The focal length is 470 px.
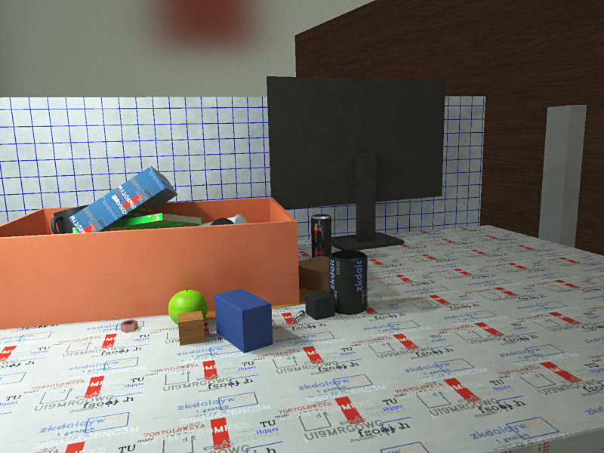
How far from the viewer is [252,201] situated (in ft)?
4.28

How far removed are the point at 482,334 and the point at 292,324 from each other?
32.9 centimetres

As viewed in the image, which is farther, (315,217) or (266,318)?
(315,217)

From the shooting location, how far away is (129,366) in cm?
71.3

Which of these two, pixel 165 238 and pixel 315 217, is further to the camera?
pixel 315 217

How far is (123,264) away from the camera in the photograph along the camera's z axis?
0.89 metres

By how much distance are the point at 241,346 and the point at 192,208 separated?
0.61 m

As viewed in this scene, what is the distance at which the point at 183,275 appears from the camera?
911 millimetres

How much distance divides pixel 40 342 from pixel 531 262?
1.13m

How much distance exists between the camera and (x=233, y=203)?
4.249 ft

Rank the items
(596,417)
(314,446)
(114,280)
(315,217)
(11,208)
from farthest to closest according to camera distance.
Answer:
(11,208) → (315,217) → (114,280) → (596,417) → (314,446)

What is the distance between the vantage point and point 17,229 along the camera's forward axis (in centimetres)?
104.4

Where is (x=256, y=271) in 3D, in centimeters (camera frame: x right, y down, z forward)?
(-9.1, 8.9, 93.7)

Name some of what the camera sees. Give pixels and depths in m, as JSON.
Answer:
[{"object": "cube", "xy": [191, 328], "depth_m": 0.781}, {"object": "monitor", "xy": [355, 146], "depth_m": 1.433}, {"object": "nut", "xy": [129, 326], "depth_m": 0.839}]

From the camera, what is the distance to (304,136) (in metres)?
1.37

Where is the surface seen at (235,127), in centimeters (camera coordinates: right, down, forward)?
(-21.4, -31.8, 150.9)

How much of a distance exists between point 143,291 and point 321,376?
0.41m

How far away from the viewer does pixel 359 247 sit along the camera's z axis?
1.40 metres
